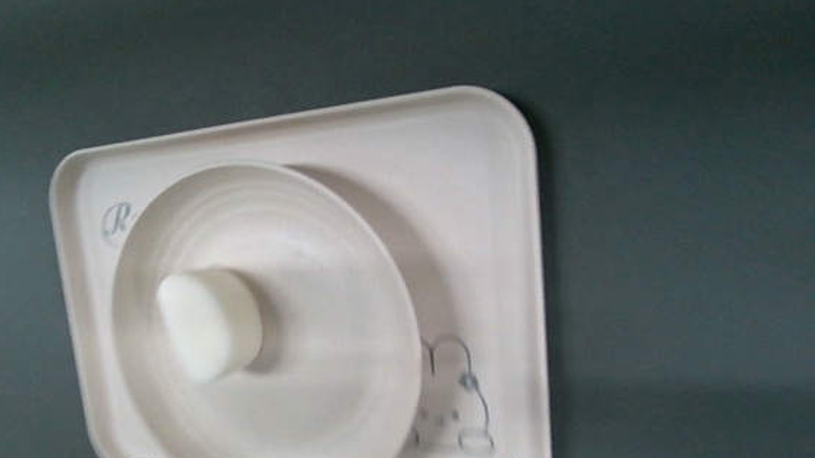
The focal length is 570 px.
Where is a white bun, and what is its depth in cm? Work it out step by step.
Location: (207, 325)
Endpoints: (196, 271), (230, 372)
Size in pixels = sqrt((230 - 196)^2 + (372 - 271)^2) = 107 px
True size ≈ 5.9 cm
Distance from the camera = focal length * true size / size in pixels = 570 * 5.9 / 107 = 31.4 cm
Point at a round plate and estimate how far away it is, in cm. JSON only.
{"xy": [317, 410], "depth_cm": 32.7}
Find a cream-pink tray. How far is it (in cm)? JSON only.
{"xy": [494, 204], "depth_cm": 26.8}
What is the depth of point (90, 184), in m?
0.37
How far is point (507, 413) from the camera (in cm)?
28.6
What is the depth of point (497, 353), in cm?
28.3
